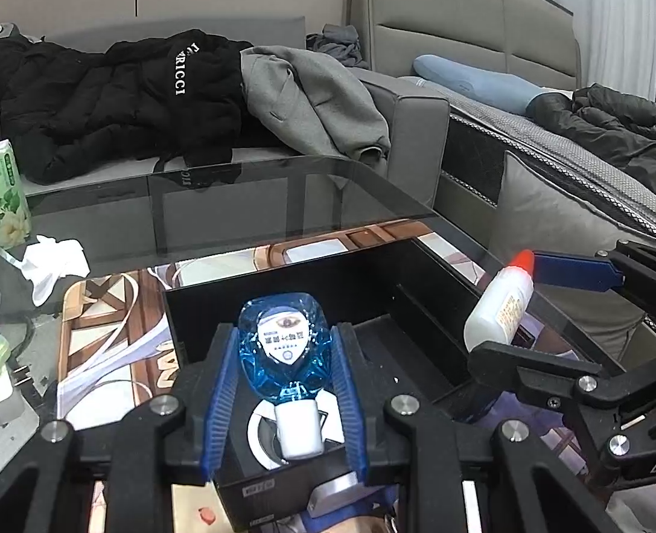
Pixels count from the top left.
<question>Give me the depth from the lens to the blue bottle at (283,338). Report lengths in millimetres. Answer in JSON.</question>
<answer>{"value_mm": 114}</answer>
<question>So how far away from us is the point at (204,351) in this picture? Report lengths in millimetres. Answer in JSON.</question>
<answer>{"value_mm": 225}</answer>
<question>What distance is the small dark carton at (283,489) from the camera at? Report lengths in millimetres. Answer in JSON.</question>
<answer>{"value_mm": 130}</answer>
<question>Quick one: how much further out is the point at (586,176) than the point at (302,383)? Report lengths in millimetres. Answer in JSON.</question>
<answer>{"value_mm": 609}</answer>
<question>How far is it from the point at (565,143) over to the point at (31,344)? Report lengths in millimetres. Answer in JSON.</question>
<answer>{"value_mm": 1138}</answer>
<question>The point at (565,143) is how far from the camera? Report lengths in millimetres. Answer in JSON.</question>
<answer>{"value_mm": 818}</answer>
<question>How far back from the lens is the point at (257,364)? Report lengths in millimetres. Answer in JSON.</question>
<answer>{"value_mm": 113}</answer>
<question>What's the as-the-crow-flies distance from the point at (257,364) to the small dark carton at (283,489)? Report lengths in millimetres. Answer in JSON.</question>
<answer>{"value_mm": 62}</answer>
